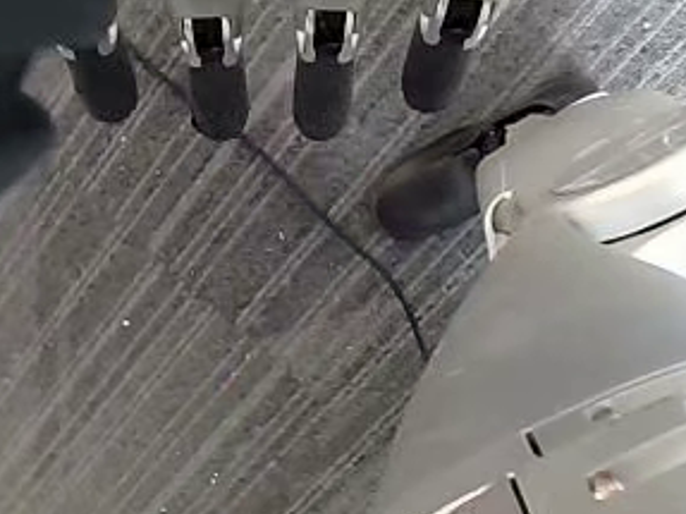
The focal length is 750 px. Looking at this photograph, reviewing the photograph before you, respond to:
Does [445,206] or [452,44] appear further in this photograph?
[445,206]

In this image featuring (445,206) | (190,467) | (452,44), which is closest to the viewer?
(452,44)

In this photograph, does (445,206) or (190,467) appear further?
(190,467)

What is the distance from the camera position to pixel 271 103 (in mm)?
591

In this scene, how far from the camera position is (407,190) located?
585mm

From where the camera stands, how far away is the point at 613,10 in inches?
21.37

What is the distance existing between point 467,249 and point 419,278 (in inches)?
1.74

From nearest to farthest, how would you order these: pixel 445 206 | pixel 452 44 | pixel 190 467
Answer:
pixel 452 44 < pixel 445 206 < pixel 190 467

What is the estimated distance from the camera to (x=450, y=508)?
6.84 inches

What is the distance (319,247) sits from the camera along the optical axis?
0.624 metres

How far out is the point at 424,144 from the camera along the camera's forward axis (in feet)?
1.931

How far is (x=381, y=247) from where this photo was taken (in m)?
0.618

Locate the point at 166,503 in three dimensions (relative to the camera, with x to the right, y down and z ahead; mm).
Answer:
(-173, 239, 729)

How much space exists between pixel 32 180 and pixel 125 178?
0.089 metres

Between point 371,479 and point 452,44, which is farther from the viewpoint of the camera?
point 371,479

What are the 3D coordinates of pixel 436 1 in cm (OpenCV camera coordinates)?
(2.1, -5.9, 17.6)

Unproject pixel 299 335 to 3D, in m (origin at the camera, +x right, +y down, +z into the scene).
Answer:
(-0.038, 0.068, 0.652)

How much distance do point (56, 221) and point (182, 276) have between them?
126 mm

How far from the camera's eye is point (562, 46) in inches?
21.79

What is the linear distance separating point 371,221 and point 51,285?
30.1 cm

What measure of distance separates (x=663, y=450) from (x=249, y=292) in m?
0.505

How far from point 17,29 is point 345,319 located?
0.586m

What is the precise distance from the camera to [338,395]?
26.14 inches
